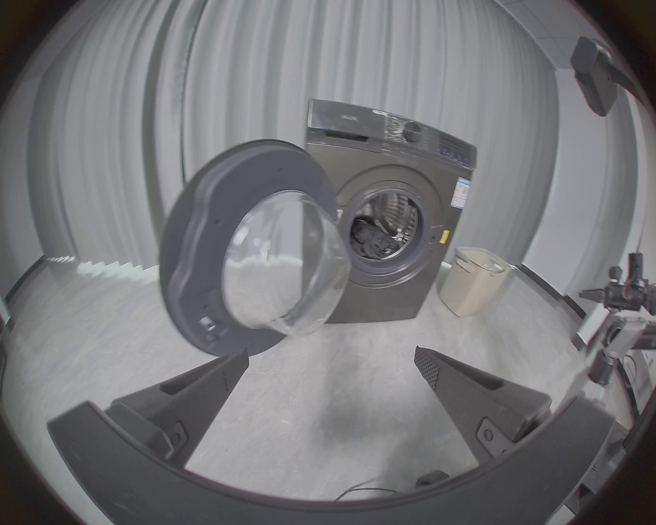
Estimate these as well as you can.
Estimate the camera's range to the clothes @ (373, 240). [millimeters] Format: JSON -> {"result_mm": 724}
How far into the scene is the washing machine @ (388, 301), counting from the camera in millimeters? Format: JSON -> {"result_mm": 754}
How far off is the laundry basket @ (471, 284) from whoever took this picture in millimeters? Format: JSON -> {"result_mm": 789}
